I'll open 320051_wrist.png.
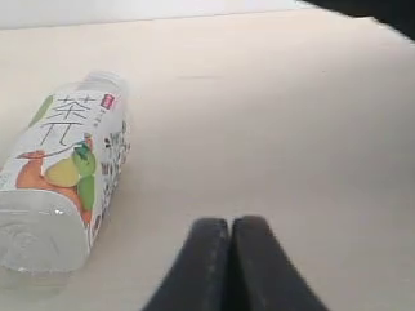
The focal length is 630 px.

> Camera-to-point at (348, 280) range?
14.3 inches
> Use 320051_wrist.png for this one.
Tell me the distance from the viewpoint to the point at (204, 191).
17.2 inches
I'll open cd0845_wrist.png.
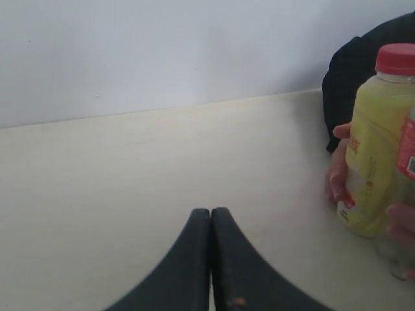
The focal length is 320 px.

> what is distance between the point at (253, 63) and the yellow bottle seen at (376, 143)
16.0 inches
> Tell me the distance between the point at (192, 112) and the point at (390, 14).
17.8 inches
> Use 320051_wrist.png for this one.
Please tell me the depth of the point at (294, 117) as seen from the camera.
19.7 inches
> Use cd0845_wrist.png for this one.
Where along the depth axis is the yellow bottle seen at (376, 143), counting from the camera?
11.8 inches
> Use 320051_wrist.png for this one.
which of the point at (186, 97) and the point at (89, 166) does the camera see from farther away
The point at (186, 97)
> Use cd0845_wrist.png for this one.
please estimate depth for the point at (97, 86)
25.4 inches
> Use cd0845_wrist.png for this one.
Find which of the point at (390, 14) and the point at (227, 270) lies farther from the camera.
The point at (390, 14)
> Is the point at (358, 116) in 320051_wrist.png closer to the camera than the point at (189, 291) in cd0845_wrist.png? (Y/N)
N
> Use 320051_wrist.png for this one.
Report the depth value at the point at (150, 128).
20.0 inches
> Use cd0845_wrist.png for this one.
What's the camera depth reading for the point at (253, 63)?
26.2 inches
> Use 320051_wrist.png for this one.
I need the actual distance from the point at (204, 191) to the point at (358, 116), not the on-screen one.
5.6 inches
